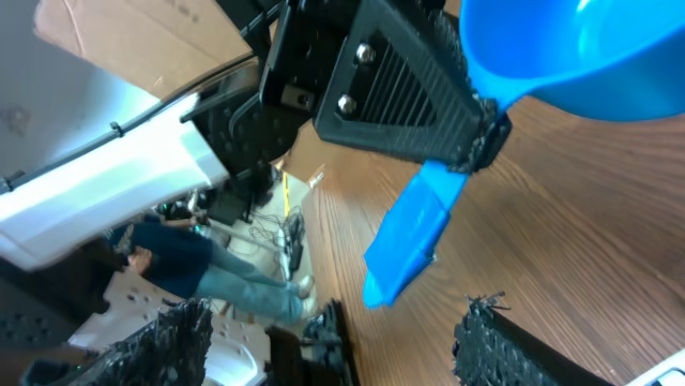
The blue bowl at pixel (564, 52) is located 11.4 centimeters from the end effector's fingertips.
